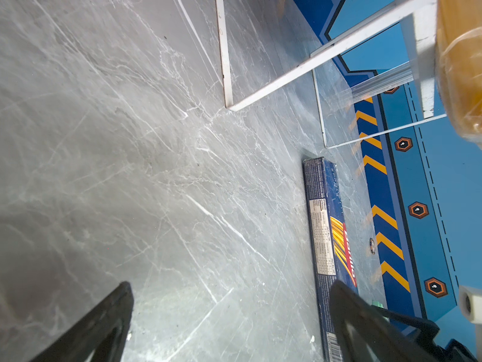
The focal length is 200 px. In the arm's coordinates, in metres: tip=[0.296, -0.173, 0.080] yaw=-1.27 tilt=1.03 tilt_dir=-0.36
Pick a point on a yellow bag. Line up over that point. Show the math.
Yellow bag: pixel (469, 83)
Spot straight below the gripper: (159, 278)
Offset right in the image ≈ 0.128 m
Offset up in the image ≈ 0.120 m
Image right, in the arm's axes = (cos(yaw), sin(yaw)) = (cos(-1.27), sin(-1.27)) = (0.296, -0.955)
Image up, in the arm's axes = (-sin(yaw), cos(yaw)) = (0.955, 0.296)
Move = offset right × image right + offset up × image up = 0.128 × (0.296, -0.955) + 0.120 × (0.955, 0.296) = (0.152, -0.087) m
Target = tip + move = (0.296, -0.173) + (0.152, -0.087) = (0.448, -0.260) m
Distance to move = √(0.152² + (-0.087)²) = 0.175 m
Lined up before the move (within 0.02 m)? 0.175 ≥ 0.02, so no
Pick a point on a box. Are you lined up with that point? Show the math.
Box: pixel (330, 245)
Spot straight below the gripper: (159, 278)
Offset right in the image ≈ 0.233 m
Offset up in the image ≈ 0.015 m
Image right, in the arm's axes = (cos(yaw), sin(yaw)) = (cos(-1.27), sin(-1.27)) = (0.296, -0.955)
Image up, in the arm's axes = (-sin(yaw), cos(yaw)) = (0.955, 0.296)
Move = offset right × image right + offset up × image up = 0.233 × (0.296, -0.955) + 0.015 × (0.955, 0.296) = (0.083, -0.218) m
Target = tip + move = (0.296, -0.173) + (0.083, -0.218) = (0.379, -0.391) m
Distance to move = √(0.083² + (-0.218)²) = 0.233 m
Lined up (within 0.02 m)? 0.233 ≥ 0.02, so no
